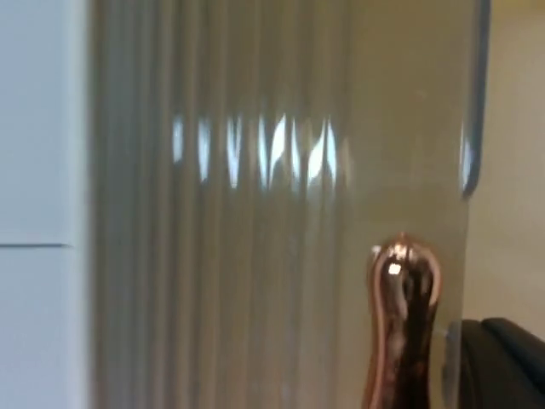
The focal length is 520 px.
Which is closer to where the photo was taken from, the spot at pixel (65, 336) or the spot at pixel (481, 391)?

The spot at pixel (481, 391).

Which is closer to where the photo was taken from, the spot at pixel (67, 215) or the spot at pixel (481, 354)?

The spot at pixel (481, 354).

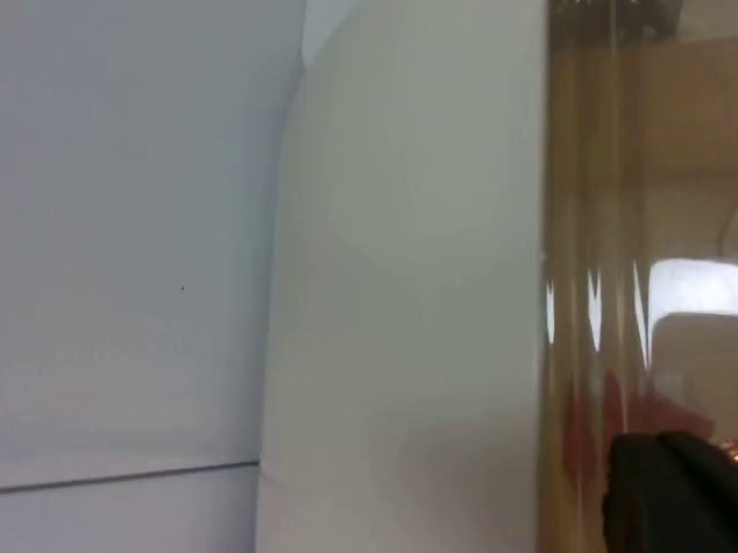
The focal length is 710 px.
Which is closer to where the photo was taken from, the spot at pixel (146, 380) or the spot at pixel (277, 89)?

The spot at pixel (146, 380).

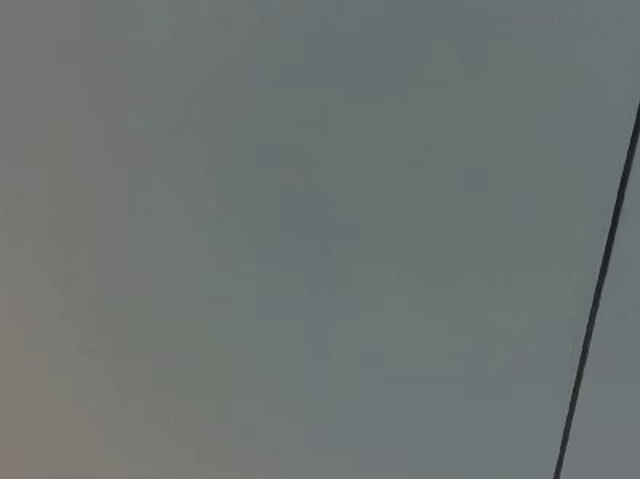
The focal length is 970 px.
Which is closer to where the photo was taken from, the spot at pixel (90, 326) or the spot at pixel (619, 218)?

The spot at pixel (619, 218).

